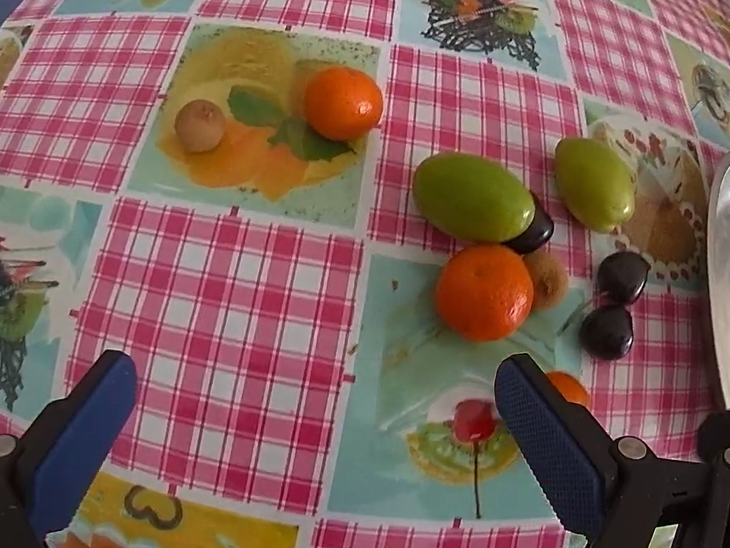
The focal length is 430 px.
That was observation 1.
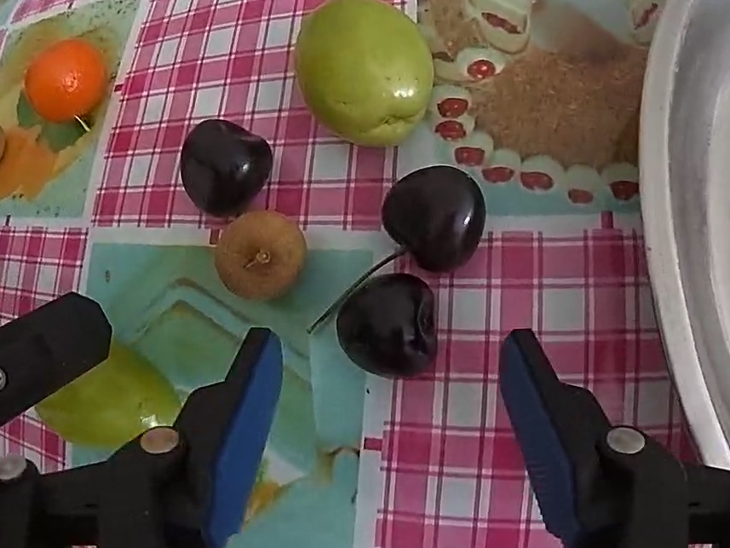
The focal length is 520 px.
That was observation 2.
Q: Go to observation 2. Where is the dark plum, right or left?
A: left
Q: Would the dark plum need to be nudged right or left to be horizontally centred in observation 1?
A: left
